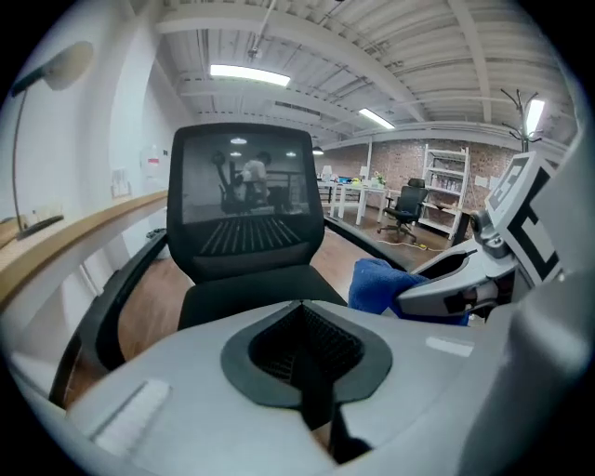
Q1. Farther one, point (x=291, y=220) or point (x=425, y=217)? Format: JSON
A1. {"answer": "point (x=425, y=217)"}

Q2. is point (x=363, y=206) more distant from the lens than point (x=181, y=203)
Format: JSON
A2. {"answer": true}

Q3. Point (x=205, y=332) is how far from the camera? I need it in cm. Format: JSON
A3. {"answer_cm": 6.0}

Q4. If you measured straight from point (x=181, y=203) to point (x=291, y=220) with a ruler, what would you get? I need it in cm. Format: JSON
A4. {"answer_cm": 34.1}

Q5. If I'm looking through this camera, how far away is point (x=340, y=329)? I need it in cm. Format: JSON
A5. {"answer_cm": 6.8}

Q6. Could you estimate how far point (x=314, y=221) is from the camera? I need it in cm. Format: JSON
A6. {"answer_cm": 47.8}

